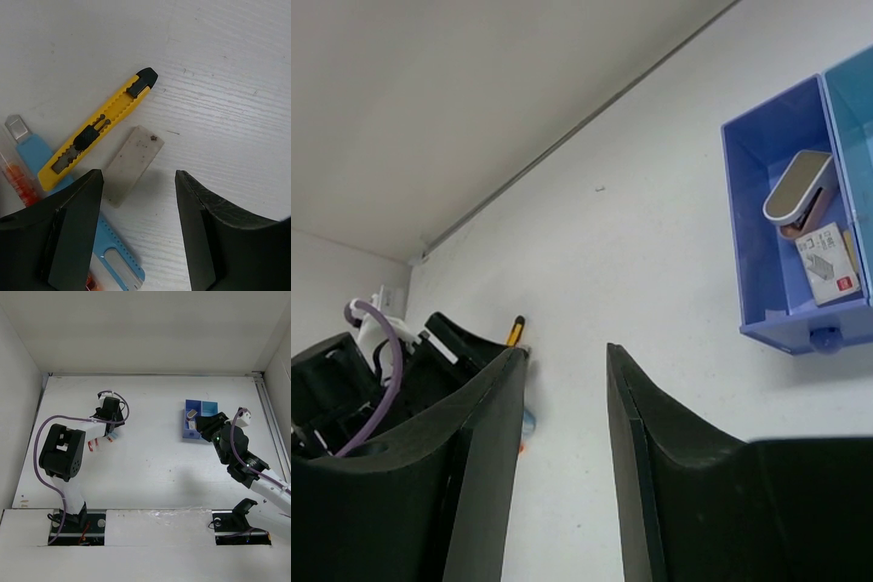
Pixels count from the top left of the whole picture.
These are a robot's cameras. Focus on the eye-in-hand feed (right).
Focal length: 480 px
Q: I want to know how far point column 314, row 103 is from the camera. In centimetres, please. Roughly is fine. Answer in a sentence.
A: Point column 314, row 103 lies at roughly 63 cm from the camera.
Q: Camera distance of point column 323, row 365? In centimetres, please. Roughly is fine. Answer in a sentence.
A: Looking through the camera, point column 323, row 365 is about 38 cm away.
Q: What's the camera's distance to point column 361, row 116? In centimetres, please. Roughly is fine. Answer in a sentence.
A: In this image, the depth of point column 361, row 116 is roughly 66 cm.
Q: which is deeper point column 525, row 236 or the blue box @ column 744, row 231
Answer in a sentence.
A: Comparing point column 525, row 236 with the blue box @ column 744, row 231, the object at greater depth is point column 525, row 236.
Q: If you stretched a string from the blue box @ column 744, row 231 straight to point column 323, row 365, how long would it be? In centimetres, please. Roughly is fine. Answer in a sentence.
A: A string stretched from the blue box @ column 744, row 231 to point column 323, row 365 would measure 34 cm.
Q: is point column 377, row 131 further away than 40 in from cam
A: No
